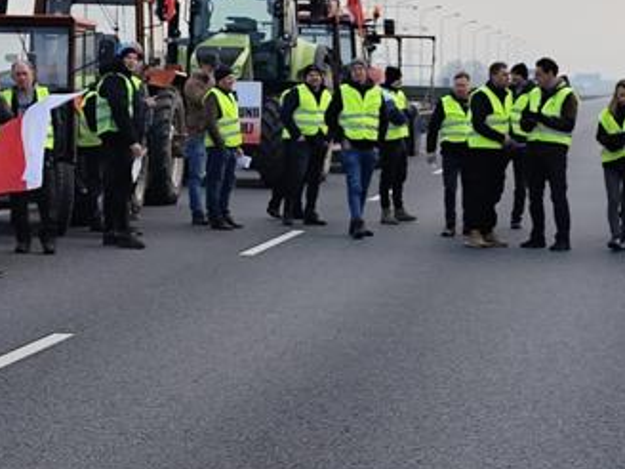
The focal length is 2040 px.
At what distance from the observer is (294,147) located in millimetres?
21903

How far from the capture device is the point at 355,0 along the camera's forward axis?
37.1 metres

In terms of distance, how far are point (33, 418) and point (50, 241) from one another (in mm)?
9304

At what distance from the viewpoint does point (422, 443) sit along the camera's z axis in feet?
28.6

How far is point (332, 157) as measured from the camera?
34.3 meters

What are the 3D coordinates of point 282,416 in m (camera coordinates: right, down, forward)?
(-0.13, 0.83, 9.38)

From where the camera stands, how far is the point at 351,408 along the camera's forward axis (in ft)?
31.6

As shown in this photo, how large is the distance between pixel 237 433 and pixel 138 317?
15.0 feet

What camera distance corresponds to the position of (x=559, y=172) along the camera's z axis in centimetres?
1961

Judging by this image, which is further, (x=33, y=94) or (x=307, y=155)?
(x=307, y=155)

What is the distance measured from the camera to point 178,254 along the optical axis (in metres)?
18.5

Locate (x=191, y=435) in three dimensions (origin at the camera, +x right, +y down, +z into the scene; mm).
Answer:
(-520, 863, 8831)

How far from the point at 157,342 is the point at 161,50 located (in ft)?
48.6

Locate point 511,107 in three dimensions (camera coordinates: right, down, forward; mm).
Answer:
(2002, -1273, 20487)

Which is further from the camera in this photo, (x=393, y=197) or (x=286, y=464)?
(x=393, y=197)

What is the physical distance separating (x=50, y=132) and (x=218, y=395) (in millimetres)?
9020

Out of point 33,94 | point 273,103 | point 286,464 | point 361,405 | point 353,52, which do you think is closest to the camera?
point 286,464

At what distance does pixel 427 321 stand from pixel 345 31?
22.6 meters

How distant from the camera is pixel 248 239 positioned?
2037 centimetres

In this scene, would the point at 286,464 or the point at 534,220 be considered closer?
the point at 286,464

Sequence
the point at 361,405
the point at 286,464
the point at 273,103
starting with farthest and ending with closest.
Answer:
1. the point at 273,103
2. the point at 361,405
3. the point at 286,464

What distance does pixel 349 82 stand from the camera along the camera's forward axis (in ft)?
70.1

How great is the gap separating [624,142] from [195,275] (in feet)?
16.6
